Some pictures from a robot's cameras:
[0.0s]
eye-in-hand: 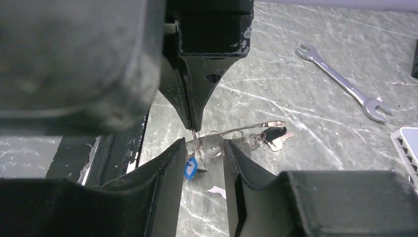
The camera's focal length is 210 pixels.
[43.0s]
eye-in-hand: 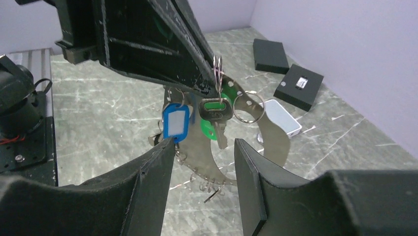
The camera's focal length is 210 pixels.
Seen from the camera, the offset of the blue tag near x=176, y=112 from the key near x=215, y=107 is 32 mm to the left, 3 mm down and 16 mm forward.
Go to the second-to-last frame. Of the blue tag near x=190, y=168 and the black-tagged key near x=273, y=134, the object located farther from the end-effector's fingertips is the black-tagged key.
